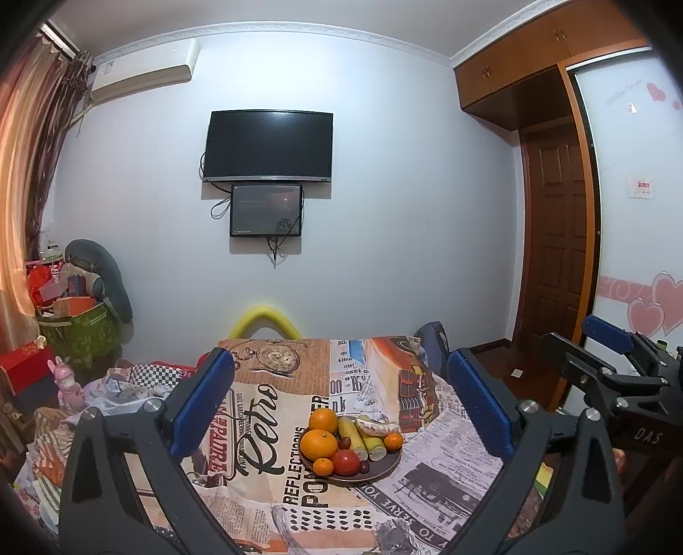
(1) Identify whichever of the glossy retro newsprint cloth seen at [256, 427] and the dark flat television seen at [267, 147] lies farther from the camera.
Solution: dark flat television
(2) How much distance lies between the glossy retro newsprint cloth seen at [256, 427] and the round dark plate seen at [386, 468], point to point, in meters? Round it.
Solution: 0.3
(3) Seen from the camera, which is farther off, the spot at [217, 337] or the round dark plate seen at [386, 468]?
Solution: spot at [217, 337]
